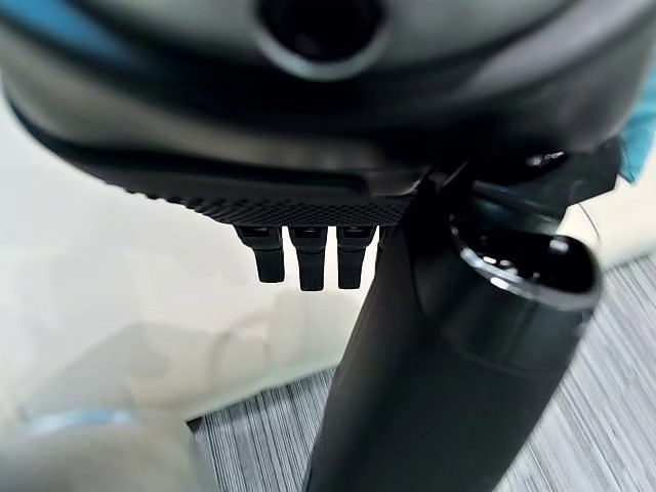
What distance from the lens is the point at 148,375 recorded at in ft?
0.844

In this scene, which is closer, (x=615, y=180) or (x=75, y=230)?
(x=615, y=180)

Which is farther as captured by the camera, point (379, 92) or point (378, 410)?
point (378, 410)

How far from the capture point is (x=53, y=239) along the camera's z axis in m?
0.220

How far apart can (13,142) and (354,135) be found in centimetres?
31.2

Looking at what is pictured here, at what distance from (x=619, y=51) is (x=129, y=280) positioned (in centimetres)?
27.7

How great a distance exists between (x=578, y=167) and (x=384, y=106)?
0.042 meters

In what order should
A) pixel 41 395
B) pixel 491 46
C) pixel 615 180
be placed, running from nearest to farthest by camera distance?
pixel 491 46
pixel 615 180
pixel 41 395

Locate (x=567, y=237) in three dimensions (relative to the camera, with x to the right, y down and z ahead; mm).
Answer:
(45, -4, 62)

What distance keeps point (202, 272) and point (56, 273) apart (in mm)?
92

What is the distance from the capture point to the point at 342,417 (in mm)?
81

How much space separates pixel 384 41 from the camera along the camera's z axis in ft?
0.134

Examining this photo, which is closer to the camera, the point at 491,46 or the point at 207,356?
the point at 491,46

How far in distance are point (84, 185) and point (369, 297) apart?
0.268 m

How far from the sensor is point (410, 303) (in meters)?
0.062

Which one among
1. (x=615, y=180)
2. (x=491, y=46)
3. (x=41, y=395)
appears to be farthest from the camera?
(x=41, y=395)

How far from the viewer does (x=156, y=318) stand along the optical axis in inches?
9.48

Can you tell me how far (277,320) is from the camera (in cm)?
29.1

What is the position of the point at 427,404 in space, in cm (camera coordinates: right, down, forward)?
(1.7, 3.0, 6.4)

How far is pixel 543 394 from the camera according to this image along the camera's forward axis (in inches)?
2.37

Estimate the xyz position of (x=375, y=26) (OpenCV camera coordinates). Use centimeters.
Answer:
(0.4, -3.0, 4.0)

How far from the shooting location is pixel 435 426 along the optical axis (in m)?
0.065
